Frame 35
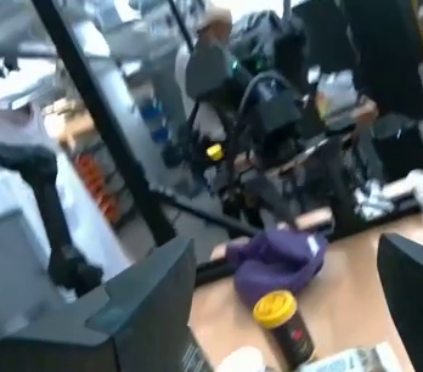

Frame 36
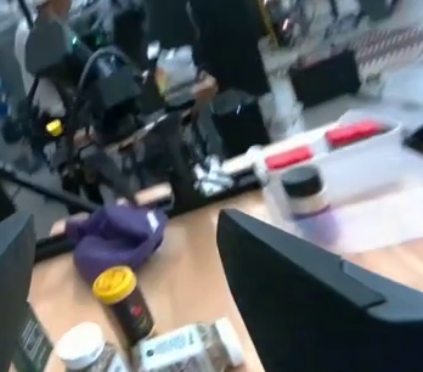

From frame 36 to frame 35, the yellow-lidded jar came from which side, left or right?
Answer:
left
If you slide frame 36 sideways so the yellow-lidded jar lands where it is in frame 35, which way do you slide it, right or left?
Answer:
right
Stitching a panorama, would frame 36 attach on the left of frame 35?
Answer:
no
